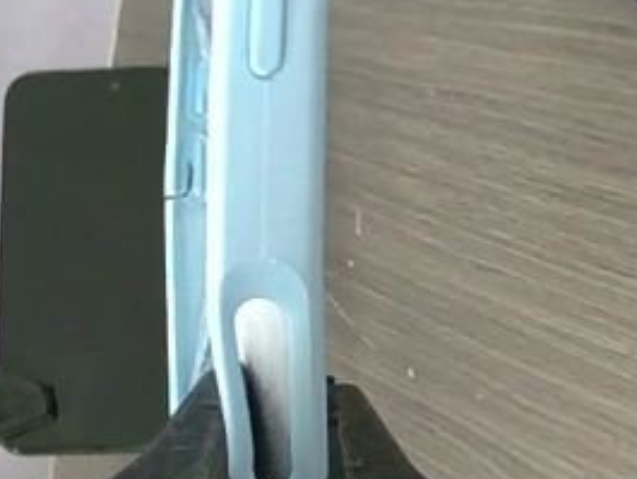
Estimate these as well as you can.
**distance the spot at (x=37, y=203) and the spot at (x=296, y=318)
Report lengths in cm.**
Around 30.4 cm, point to point.

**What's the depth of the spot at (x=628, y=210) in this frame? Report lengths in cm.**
It's about 32.5 cm away.

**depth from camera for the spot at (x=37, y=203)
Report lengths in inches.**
Its depth is about 15.2 in.

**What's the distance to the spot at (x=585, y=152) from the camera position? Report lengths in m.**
The depth is 0.339 m.

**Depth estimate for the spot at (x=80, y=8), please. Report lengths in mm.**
The spot at (x=80, y=8) sits about 675 mm away.

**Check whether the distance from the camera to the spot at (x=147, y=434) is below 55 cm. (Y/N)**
Y.

